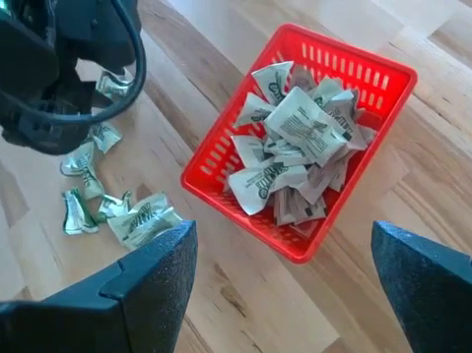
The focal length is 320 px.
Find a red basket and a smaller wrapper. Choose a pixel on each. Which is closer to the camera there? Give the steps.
Red basket: at (383, 79), depth ≈ 23.6 cm
Smaller wrapper: at (79, 222), depth ≈ 31.9 cm
Depths: 23.6 < 31.9
Answer: red basket
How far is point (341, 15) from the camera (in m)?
0.31
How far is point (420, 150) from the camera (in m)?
0.26
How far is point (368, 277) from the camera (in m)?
0.25
